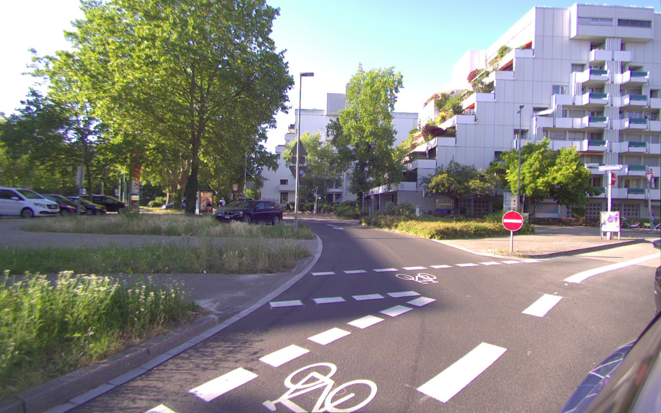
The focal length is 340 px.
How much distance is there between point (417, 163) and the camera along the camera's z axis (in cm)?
4210

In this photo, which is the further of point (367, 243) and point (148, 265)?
point (367, 243)

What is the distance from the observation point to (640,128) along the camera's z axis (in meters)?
42.9

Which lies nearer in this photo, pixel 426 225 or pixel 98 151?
pixel 426 225

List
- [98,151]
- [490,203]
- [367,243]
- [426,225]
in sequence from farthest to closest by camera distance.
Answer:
1. [490,203]
2. [98,151]
3. [426,225]
4. [367,243]

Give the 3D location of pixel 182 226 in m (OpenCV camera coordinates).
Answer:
(-5.97, 0.96, 14.23)

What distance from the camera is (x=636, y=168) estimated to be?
135ft

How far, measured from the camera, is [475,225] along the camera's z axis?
16.1 metres

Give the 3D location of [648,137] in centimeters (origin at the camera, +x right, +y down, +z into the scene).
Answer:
(4050, -786, 4298)

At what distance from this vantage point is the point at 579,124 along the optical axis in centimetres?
4186

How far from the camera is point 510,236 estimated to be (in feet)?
51.5

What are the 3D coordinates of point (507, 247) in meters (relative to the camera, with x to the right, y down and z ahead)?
(5.95, 1.40, 11.18)

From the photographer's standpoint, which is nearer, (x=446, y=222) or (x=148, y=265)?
(x=148, y=265)

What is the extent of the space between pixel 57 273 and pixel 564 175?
3755 centimetres

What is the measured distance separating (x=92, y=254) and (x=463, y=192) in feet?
122

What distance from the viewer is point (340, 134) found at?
123ft

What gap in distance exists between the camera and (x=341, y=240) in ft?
44.4

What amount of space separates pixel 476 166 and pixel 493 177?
20.9 ft

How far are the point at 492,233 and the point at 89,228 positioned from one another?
1788cm

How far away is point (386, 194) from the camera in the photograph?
178 feet

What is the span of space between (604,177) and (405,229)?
39.9 metres

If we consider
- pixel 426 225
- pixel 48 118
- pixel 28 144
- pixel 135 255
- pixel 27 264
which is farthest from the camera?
pixel 28 144

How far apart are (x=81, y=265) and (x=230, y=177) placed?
5674 cm
